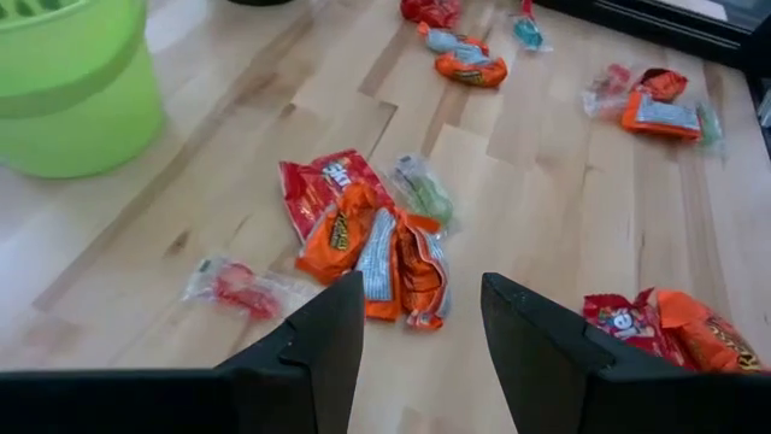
What is the fingertip distance to the green bucket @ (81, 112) (m)? Just the number.
Answer: 0.239
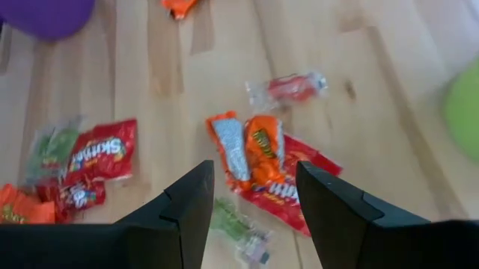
What is the fingertip distance to the red candy @ (103, 149) (m)? Just the number.
Answer: 0.210
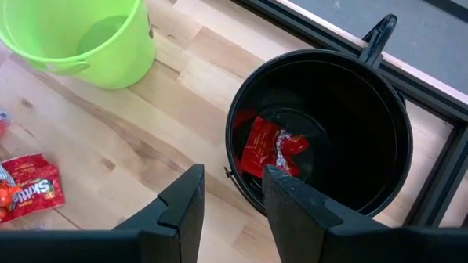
What is the fingertip distance to the black bucket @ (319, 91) (m)? Just the number.
Answer: 0.199
